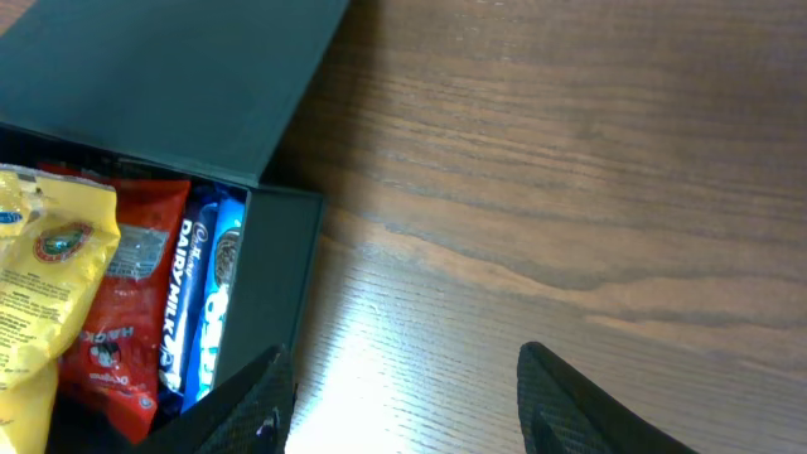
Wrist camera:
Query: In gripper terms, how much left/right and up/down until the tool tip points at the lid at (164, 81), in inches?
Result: 5.0 inches left; 2.0 inches up
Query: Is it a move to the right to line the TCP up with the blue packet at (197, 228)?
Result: no
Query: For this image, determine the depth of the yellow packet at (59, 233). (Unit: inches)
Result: 8.3 inches
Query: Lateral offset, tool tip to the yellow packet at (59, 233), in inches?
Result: 7.0 inches left
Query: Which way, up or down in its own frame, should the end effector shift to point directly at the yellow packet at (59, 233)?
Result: down
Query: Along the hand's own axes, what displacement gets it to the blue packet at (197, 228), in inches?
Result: 4.8 inches left; 1.3 inches down; 5.8 inches forward
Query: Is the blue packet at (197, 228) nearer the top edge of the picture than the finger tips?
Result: yes
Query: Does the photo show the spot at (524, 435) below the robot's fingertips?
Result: yes
